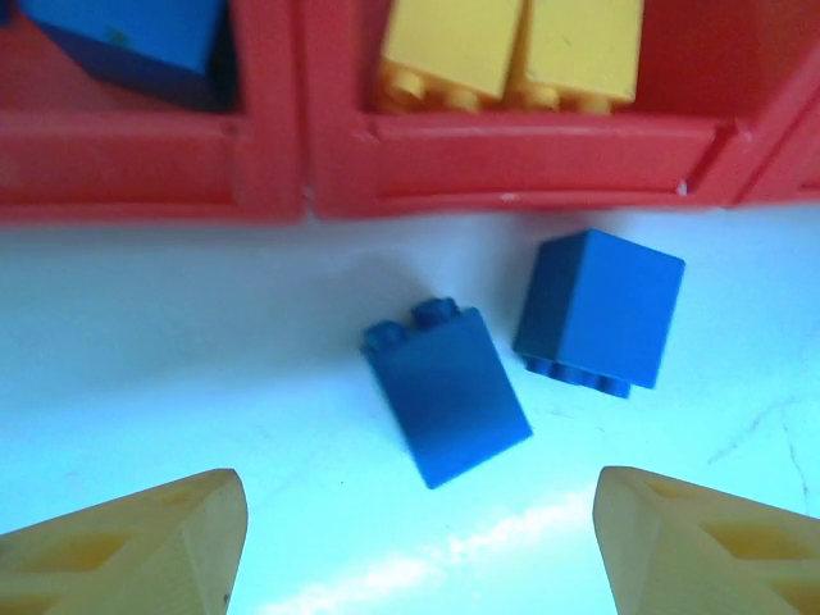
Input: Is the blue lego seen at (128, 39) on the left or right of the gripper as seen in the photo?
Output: left
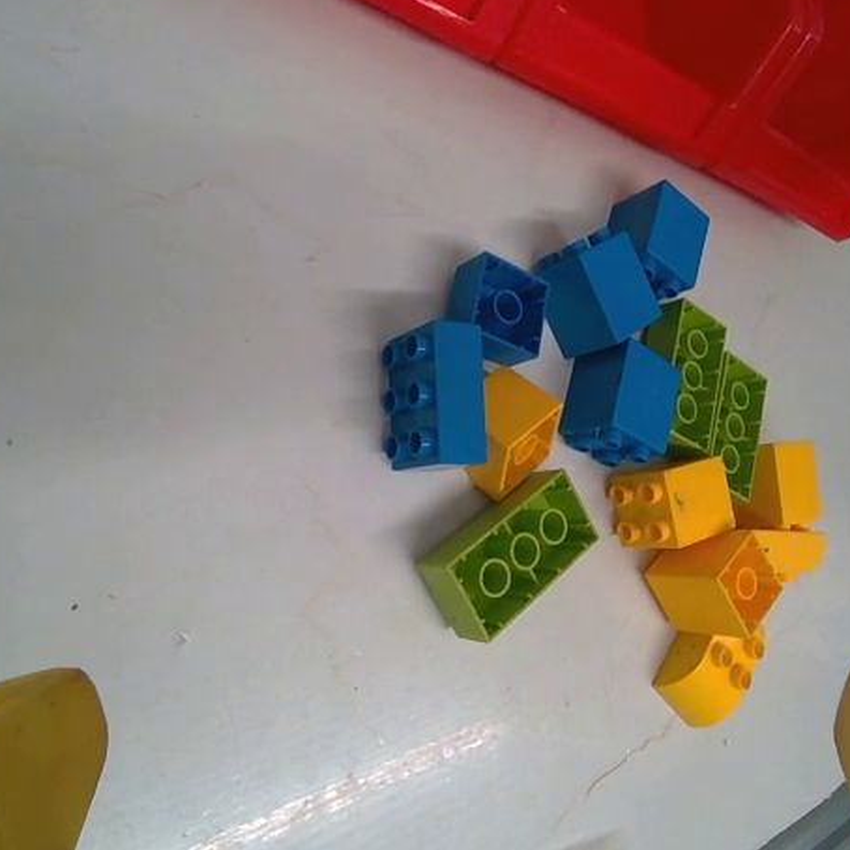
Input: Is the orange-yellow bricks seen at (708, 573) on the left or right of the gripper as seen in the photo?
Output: right
